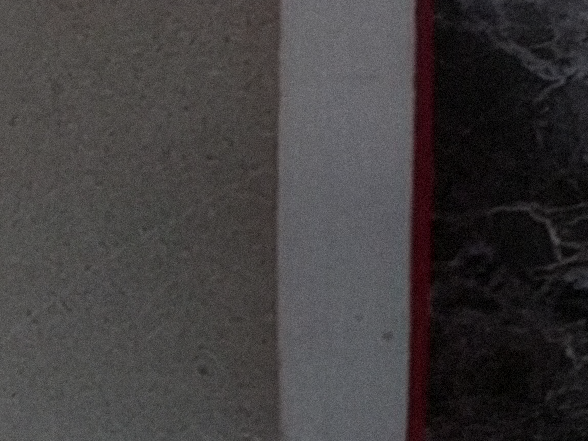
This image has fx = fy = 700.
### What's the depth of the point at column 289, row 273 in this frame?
7.9cm

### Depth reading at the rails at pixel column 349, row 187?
7.7cm

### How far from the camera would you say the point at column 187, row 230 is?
9.6cm

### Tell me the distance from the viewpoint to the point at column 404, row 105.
7.6cm

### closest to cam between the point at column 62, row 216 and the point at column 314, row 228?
the point at column 314, row 228

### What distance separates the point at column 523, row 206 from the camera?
9.1cm

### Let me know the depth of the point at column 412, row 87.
7.6cm

